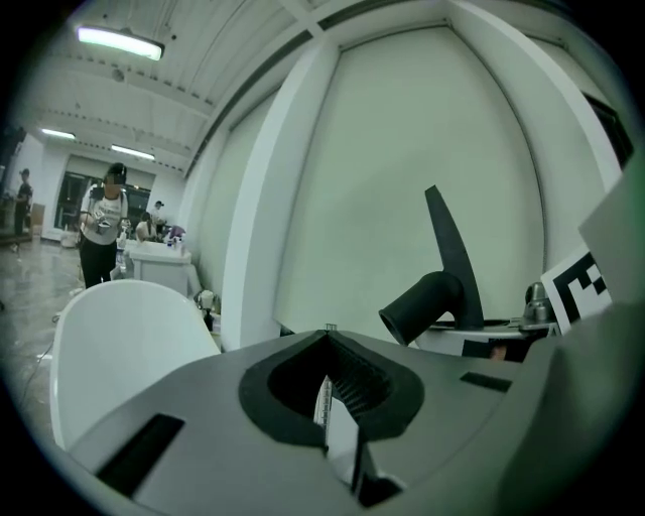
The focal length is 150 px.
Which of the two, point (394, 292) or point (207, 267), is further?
point (207, 267)

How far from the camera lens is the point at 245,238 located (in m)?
0.502

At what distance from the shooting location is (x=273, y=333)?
1.977 feet

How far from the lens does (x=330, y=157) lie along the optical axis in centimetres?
55.0

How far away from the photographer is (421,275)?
13.59 inches

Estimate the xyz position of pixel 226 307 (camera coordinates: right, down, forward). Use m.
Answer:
(-0.407, 0.215, 0.556)

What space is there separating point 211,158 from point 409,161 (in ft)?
7.904

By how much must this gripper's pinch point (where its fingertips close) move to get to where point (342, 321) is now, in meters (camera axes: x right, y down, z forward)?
(0.050, 0.152, 0.343)

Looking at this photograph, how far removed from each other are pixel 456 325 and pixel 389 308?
2.77 inches

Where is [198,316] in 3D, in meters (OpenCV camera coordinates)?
(-0.642, 0.309, 0.619)

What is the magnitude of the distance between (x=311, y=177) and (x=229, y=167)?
1.284m

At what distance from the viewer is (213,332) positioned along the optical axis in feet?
2.490

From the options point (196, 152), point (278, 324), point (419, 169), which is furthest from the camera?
point (196, 152)

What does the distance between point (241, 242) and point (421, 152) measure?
0.667 meters

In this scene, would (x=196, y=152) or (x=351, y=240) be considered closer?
(x=351, y=240)

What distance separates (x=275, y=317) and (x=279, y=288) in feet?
0.429

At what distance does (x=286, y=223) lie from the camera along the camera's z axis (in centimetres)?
59.3

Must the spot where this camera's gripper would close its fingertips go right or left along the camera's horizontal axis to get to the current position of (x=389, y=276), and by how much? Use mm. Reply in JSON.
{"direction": "right", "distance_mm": 171}

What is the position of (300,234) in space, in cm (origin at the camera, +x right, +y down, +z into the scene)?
(-9.1, -9.0, 59.8)

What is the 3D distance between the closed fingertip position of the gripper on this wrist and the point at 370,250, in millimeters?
353

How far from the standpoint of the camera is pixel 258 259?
51.9 cm

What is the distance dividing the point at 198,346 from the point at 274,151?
0.873 m

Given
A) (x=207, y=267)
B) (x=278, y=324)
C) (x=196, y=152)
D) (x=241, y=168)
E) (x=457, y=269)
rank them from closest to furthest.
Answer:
(x=457, y=269) → (x=278, y=324) → (x=241, y=168) → (x=207, y=267) → (x=196, y=152)

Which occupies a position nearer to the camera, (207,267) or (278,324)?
(278,324)

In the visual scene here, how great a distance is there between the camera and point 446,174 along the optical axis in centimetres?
31.6

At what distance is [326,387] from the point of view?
11.24 inches

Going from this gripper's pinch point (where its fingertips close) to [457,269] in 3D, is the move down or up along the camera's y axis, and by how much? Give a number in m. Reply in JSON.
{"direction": "up", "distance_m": 0.041}
